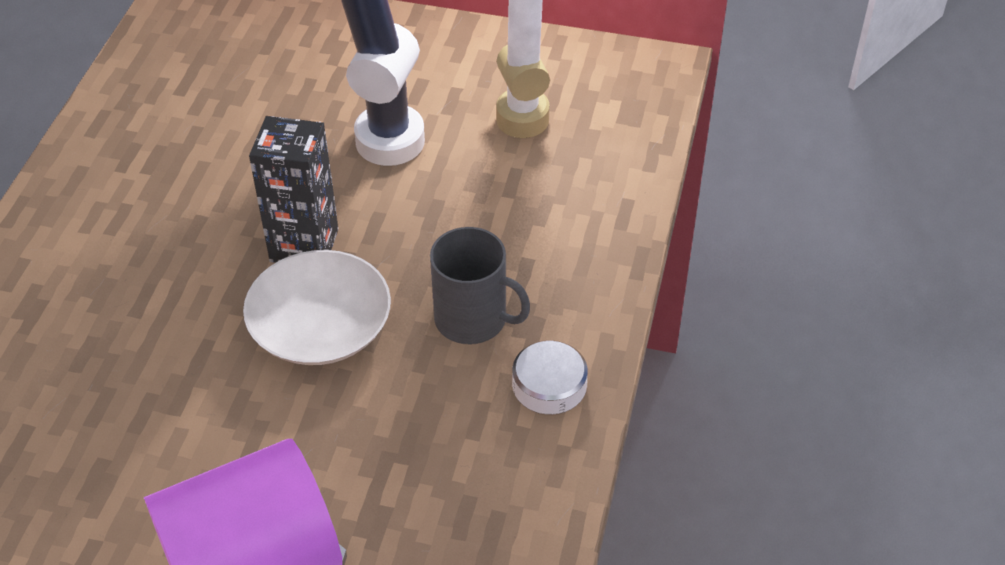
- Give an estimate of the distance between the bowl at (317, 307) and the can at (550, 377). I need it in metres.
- 0.30 meters
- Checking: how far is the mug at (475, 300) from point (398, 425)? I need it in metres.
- 0.17 meters
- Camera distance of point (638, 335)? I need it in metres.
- 1.65 meters
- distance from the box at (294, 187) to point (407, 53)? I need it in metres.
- 0.25 meters
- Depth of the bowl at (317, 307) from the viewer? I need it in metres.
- 1.67 meters
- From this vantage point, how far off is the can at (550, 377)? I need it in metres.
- 1.56 meters
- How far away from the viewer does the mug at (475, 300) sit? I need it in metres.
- 1.58 meters
